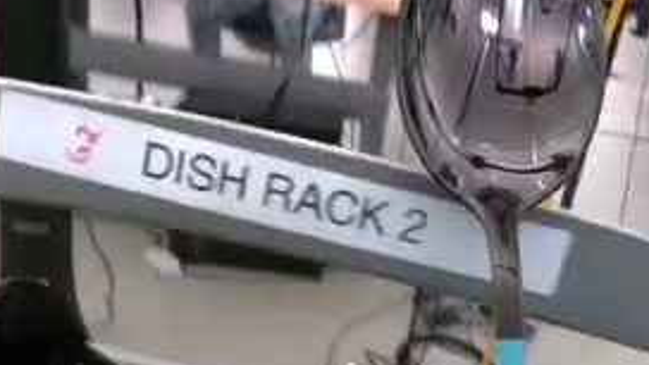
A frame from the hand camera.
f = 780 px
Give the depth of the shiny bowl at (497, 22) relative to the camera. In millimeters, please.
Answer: approximately 112 millimeters
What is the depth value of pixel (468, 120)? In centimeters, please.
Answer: approximately 11.2 centimeters
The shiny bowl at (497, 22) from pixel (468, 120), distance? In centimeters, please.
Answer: approximately 1.4 centimeters
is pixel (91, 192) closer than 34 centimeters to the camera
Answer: yes
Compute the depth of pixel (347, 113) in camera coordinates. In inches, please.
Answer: approximately 87.9 inches
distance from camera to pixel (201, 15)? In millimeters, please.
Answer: approximately 2518 millimeters
